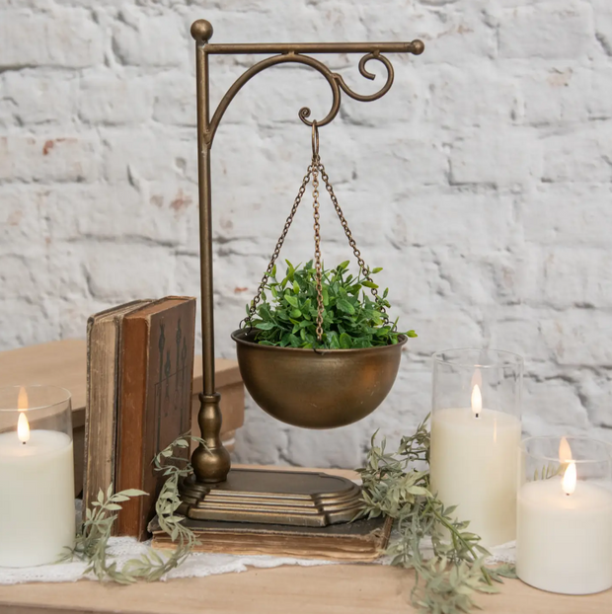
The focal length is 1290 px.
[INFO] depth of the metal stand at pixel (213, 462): 116.2cm
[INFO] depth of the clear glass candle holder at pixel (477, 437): 109.6cm
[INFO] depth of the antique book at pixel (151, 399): 112.3cm
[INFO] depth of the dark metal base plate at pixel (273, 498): 112.4cm
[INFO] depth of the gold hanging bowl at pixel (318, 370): 108.6cm
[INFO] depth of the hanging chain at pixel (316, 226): 110.4cm
